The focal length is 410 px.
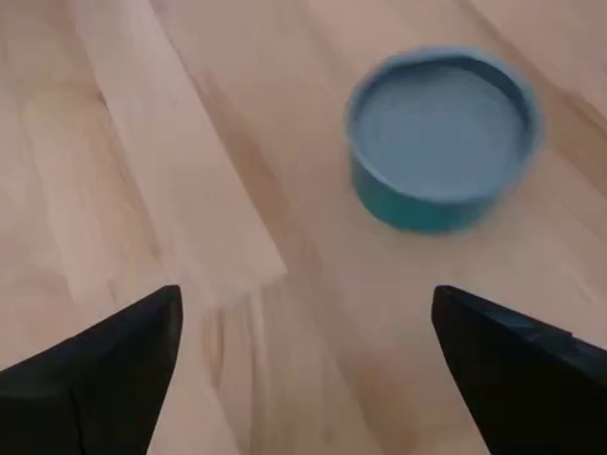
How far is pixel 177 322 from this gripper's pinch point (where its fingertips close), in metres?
0.036

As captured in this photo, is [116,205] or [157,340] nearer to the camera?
[157,340]

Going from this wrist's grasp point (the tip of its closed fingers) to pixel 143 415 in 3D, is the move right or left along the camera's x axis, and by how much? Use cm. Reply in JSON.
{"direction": "left", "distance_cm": 3.5}

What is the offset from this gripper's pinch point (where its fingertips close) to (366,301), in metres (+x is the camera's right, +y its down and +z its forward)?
(0.021, 0.009, 0.051)

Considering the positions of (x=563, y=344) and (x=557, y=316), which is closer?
(x=563, y=344)

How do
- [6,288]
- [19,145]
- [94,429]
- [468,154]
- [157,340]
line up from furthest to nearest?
1. [19,145]
2. [6,288]
3. [468,154]
4. [157,340]
5. [94,429]

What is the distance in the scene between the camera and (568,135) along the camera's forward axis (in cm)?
17.5

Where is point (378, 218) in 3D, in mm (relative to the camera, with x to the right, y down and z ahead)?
(31, -4, 172)

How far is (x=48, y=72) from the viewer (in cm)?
22.9

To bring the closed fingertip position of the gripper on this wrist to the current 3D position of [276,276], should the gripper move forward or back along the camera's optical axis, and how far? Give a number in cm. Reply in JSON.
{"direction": "forward", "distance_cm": 5.9}

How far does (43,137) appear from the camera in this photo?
0.212 metres

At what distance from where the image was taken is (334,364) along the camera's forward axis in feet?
0.503

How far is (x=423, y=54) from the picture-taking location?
0.156m

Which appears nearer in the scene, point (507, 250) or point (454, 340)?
point (454, 340)

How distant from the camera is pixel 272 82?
205mm

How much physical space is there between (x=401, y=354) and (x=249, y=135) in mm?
117

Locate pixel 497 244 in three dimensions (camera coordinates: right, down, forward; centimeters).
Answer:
(7.4, 0.7, 16.2)

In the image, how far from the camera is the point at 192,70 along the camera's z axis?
8.46 inches

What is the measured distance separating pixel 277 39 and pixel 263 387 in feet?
0.558

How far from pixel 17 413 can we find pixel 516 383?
0.265 ft

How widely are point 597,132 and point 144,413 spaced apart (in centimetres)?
19.4

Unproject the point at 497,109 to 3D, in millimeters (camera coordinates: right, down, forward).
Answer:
(68, -42, 150)

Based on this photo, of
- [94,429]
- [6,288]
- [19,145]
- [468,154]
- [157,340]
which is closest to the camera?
[94,429]

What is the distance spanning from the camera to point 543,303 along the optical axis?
153mm

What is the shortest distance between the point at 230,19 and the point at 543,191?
17.7 cm

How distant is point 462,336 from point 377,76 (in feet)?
0.331

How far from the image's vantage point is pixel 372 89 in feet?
0.513
